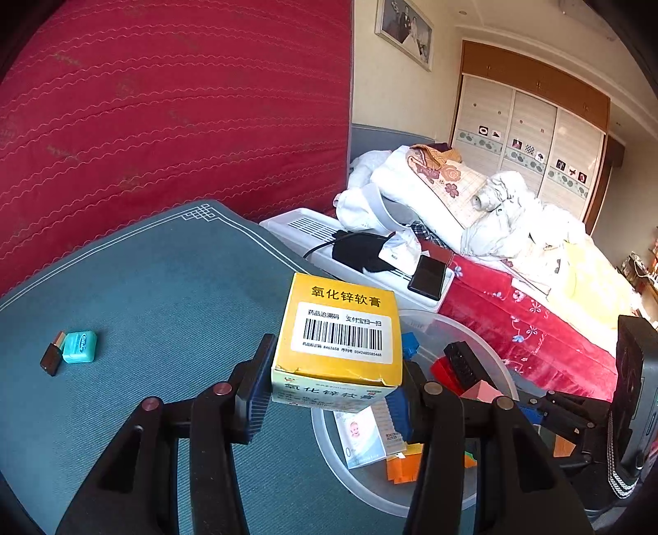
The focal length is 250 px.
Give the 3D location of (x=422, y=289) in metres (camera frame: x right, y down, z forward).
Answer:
(0.212, 0.030, 0.521)

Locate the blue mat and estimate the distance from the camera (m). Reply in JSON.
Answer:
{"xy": [164, 296], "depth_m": 0.290}

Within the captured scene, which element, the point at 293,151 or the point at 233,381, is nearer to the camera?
the point at 233,381

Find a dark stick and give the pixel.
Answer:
(52,357)

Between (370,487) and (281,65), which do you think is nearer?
(370,487)

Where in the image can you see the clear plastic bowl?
(485, 354)

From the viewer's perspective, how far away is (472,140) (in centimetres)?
292.2

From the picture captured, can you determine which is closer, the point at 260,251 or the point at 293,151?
the point at 260,251

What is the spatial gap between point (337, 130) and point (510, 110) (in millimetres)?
3391

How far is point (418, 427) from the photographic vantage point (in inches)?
2.47

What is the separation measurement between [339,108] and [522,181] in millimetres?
941

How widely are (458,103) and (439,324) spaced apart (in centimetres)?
410.4

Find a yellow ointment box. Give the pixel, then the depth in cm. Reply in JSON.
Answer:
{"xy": [341, 341], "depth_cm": 8.3}

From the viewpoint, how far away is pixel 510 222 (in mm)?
894

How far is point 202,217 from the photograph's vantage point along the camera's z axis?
0.472m

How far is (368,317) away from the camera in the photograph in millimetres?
91

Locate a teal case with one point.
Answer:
[80, 346]

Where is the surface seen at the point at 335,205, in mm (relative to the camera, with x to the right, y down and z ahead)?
(50, -321, 1124)

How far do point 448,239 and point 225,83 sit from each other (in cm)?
105.7

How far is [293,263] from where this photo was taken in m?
0.389

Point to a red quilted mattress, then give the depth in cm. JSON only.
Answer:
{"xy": [164, 103], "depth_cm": 40.1}

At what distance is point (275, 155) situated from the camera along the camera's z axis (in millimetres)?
754

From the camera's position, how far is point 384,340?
0.086 metres
